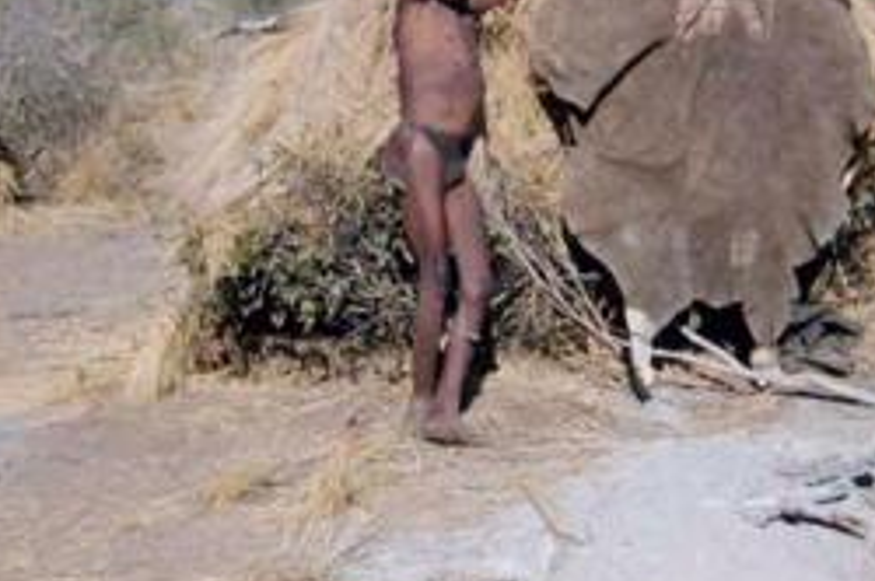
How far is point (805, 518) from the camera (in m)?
5.227
